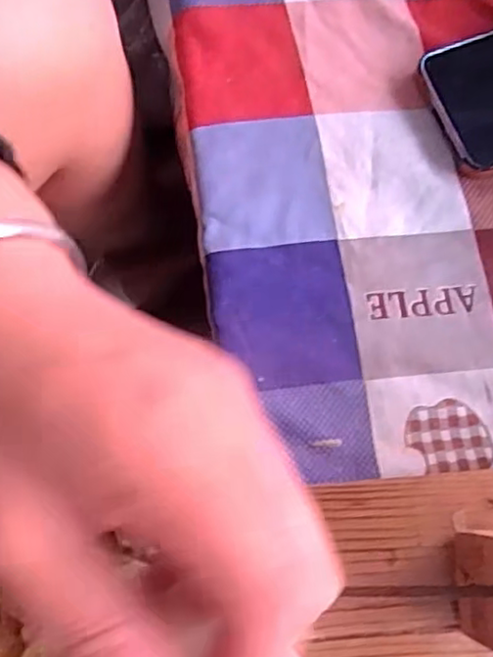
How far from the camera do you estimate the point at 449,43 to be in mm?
382

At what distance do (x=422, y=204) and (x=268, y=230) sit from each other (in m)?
0.088

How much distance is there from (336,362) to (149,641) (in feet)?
0.706

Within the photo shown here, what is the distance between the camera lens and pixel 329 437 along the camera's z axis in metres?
0.336

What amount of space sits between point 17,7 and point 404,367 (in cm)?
24.7

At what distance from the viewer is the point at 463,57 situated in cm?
37.9

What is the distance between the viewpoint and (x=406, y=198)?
36.9 cm

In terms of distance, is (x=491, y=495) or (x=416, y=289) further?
(x=416, y=289)

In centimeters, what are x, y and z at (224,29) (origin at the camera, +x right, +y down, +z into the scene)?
(-1.3, -17.9, 39.7)

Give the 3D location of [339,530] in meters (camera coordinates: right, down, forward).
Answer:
(0.041, 0.088, 0.294)

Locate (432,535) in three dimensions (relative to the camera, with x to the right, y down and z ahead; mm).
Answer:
(82, 90, 293)

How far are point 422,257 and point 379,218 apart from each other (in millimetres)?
32

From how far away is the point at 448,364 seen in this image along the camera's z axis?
34.7 centimetres

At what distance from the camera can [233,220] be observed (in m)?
0.361

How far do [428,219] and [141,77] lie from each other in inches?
15.66

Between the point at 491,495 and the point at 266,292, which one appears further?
the point at 266,292

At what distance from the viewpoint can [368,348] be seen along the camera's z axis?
348mm

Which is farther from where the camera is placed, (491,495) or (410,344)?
(410,344)

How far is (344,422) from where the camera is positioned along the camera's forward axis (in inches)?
13.35

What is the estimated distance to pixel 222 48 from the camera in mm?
392

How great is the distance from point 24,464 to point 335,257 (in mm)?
242
